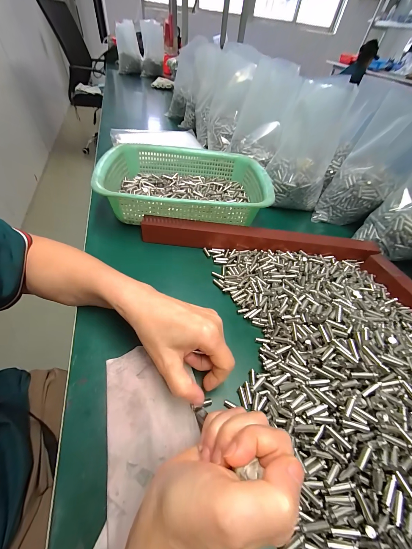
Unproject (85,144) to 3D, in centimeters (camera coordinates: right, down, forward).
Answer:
(-127.1, -137.2, 226.6)

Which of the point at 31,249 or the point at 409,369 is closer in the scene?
the point at 409,369

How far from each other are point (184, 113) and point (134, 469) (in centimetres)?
96.0

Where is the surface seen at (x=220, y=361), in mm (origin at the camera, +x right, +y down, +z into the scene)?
(12, 77, 190)

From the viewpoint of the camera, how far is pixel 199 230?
0.346m

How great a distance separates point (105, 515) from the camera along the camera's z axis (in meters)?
0.159

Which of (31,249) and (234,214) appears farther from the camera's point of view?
(234,214)

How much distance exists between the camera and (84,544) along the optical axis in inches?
5.91

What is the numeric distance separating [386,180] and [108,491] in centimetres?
60.0

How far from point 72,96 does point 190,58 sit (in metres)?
1.785

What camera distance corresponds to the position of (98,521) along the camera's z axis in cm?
15.7

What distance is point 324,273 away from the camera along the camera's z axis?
321 mm

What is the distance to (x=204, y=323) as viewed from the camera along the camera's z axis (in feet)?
0.623

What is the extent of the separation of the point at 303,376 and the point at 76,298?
263mm

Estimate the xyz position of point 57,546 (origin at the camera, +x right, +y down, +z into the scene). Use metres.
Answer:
(-0.103, 0.190, 0.149)

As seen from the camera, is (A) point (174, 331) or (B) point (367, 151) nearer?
(A) point (174, 331)

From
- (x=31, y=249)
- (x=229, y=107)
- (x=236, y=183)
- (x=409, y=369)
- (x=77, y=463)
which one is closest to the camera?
(x=77, y=463)

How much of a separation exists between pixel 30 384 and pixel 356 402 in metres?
0.463

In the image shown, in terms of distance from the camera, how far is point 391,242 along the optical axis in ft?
1.213

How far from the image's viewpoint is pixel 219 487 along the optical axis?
0.108m

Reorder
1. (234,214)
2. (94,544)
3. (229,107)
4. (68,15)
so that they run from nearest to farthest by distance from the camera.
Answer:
(94,544)
(234,214)
(229,107)
(68,15)

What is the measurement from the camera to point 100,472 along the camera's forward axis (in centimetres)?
17.4

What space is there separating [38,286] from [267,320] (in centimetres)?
28.0
